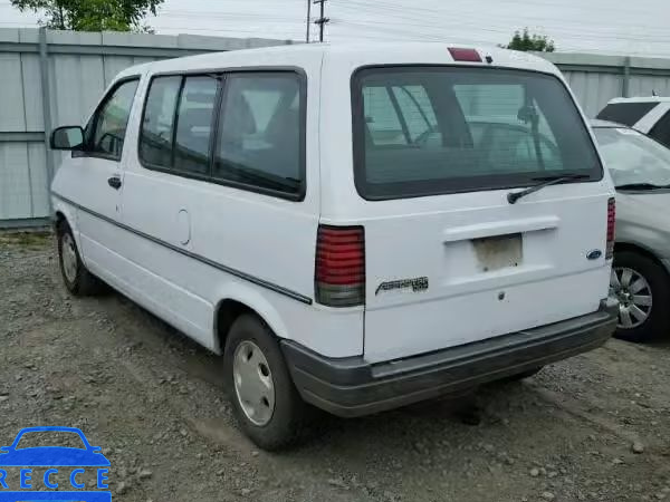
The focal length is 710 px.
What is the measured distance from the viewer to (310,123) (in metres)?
3.01

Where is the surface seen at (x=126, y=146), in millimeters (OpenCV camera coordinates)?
(-1367, -685, 4658)

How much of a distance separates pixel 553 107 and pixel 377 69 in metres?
1.11

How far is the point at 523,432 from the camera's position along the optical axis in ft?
12.5

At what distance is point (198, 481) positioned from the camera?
331cm

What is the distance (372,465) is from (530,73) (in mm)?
2124

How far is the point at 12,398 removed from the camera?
4.10m

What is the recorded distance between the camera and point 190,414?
13.0 ft

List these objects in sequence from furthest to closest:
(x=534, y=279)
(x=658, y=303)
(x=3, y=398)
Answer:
(x=658, y=303) → (x=3, y=398) → (x=534, y=279)

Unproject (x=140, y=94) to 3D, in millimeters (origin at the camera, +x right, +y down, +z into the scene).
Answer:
(-1265, -1018, 4611)

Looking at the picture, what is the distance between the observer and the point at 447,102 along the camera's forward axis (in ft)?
10.8

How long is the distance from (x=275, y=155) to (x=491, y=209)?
1.01m

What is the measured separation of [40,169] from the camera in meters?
9.06

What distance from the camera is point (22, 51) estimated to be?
28.6ft

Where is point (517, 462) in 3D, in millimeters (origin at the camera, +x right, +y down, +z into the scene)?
(902, 1045, 3504)

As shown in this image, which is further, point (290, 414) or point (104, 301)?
point (104, 301)

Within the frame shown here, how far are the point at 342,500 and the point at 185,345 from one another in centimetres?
218

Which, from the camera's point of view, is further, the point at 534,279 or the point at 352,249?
the point at 534,279

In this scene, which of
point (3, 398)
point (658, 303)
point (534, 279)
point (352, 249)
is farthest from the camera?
point (658, 303)

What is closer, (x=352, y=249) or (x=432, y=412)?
(x=352, y=249)

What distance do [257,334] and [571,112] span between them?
1994mm

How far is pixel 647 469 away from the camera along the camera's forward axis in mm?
3467

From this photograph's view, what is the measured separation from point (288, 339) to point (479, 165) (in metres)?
1.18
